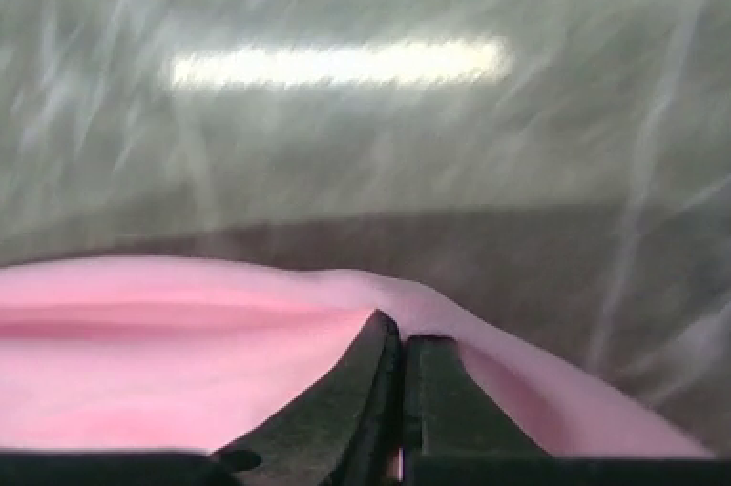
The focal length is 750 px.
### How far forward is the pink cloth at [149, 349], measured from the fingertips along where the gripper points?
0.042 meters.

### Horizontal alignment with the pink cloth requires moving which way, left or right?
Left.

